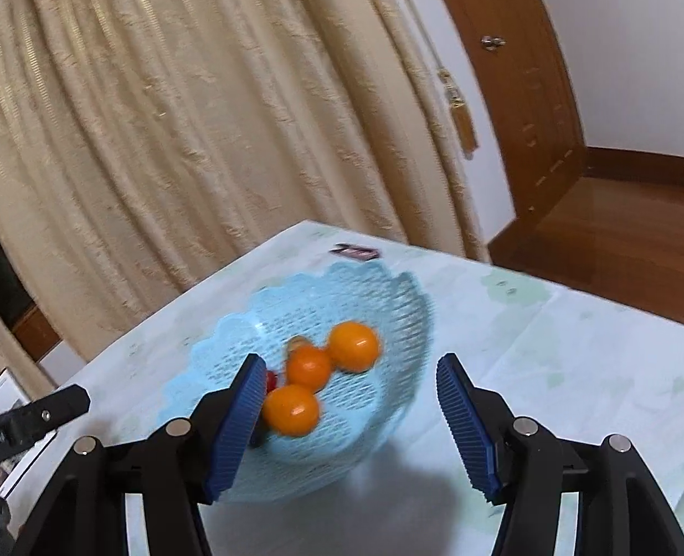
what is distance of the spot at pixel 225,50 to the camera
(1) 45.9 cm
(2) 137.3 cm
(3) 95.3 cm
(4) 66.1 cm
(4)

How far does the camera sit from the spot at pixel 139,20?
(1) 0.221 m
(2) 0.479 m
(2)

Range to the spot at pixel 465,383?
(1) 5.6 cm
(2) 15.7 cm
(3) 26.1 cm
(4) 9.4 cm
(4)

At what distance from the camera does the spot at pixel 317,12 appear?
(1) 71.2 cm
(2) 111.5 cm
(1)

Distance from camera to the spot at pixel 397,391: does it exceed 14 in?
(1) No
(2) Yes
(1)

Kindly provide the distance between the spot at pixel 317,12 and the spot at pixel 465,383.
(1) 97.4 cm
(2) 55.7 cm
(1)

